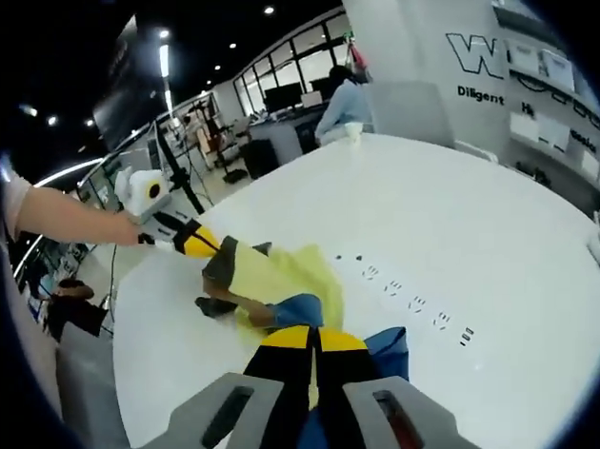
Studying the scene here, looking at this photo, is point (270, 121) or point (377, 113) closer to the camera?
point (377, 113)

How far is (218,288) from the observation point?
220 mm

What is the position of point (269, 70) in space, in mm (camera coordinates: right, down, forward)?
(-830, -3901, 3961)

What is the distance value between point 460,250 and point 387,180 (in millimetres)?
266

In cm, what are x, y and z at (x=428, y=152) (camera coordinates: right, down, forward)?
(41.6, -24.3, 53.5)

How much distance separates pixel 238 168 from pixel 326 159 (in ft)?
10.577

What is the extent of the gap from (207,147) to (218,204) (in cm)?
450.2

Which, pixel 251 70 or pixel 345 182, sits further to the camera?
pixel 251 70

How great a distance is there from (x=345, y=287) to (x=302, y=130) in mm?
1979

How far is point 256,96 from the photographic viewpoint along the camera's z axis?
4.862 meters

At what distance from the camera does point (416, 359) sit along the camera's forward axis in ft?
0.523

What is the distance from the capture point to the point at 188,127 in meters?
3.430

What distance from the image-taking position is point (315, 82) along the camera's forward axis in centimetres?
297.8

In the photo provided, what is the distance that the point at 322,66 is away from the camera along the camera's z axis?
2.920 m

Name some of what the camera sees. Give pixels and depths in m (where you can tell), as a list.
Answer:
- garment [283,276]
- seated person [343,103]: 1.577 m

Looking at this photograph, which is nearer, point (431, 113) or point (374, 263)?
point (374, 263)

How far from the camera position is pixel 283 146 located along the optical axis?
2219 millimetres

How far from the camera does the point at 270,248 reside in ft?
1.223
